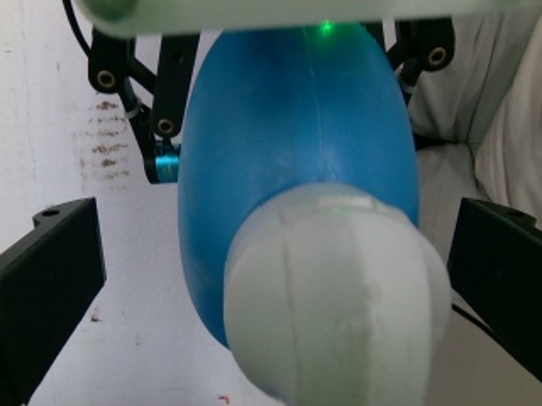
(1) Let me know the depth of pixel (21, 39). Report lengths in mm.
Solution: 265 mm
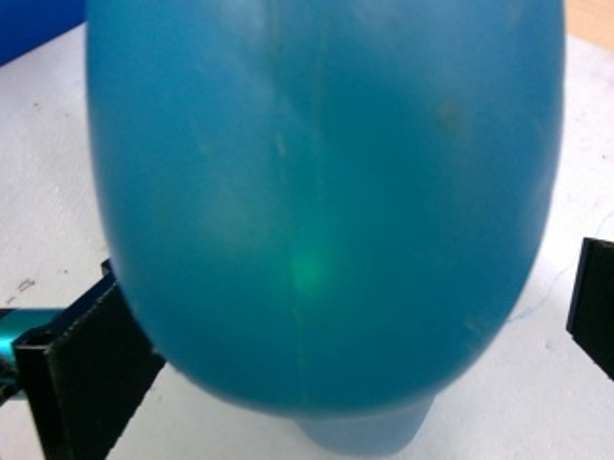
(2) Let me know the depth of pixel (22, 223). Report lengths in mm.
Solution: 243 mm
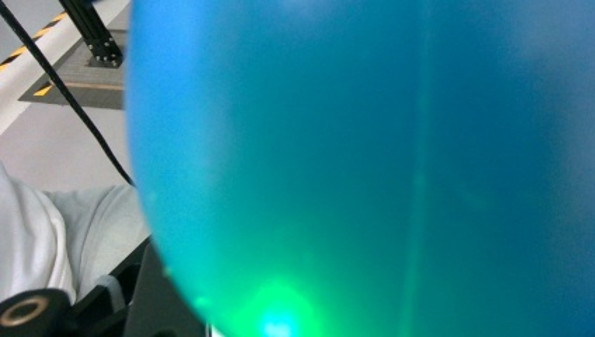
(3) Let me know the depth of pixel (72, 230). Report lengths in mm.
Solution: 368 mm
